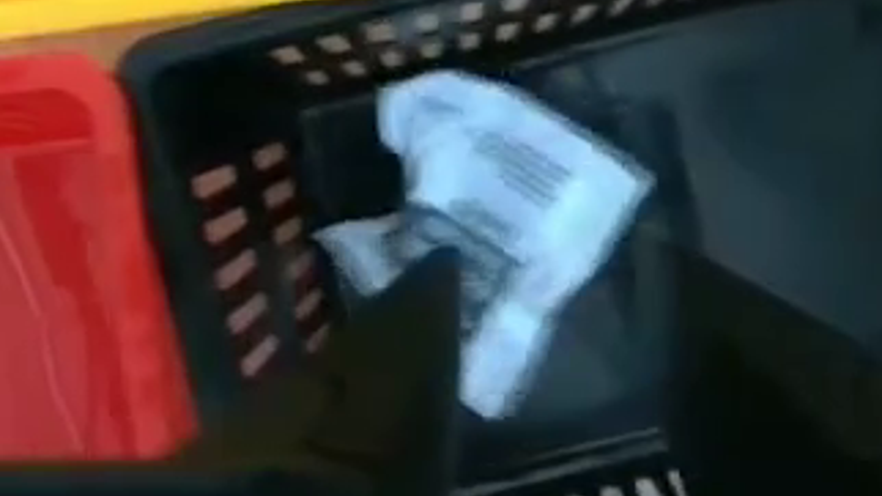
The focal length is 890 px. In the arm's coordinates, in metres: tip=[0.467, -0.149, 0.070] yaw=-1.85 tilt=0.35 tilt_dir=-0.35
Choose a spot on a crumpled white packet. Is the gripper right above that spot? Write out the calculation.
Crumpled white packet: at (488, 206)
Spot straight below the gripper: (515, 228)
Error right in the picture ≈ -0.005 m
Error up in the picture ≈ 0.004 m
Picture right, in the arm's axes = (cos(yaw), sin(yaw)) = (cos(-1.85), sin(-1.85)) = (-0.276, -0.961)
Picture up, in the arm's axes = (-sin(yaw), cos(yaw)) = (0.961, -0.276)
Move = error right * picture right + error up * picture up = -0.005 * (-0.276, -0.961) + 0.004 * (0.961, -0.276) = (0.005, 0.004) m
New position = tip + move = (0.467, -0.149) + (0.005, 0.004) = (0.472, -0.145) m
Length of the move = sqrt(0.005^2 + 0.004^2) = 0.006 m
Lined up (within 0.02 m)? 0.006 < 0.02, so yes
